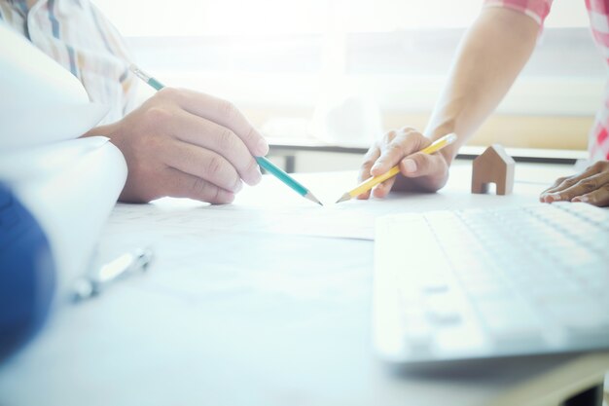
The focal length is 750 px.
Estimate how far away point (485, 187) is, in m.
0.762
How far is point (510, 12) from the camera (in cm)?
93.2
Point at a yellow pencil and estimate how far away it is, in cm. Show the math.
Pixel: (396, 168)
Edge pixels: (337, 202), (455, 134)
Span in pixels = √((455 − 337)² + (202 − 134)²) = 136 px
Real span ≈ 12.8 cm
Depth = focal length × real span / span in pixels = 750 × 12.8 / 136 = 70.6 cm
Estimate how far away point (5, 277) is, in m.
0.365
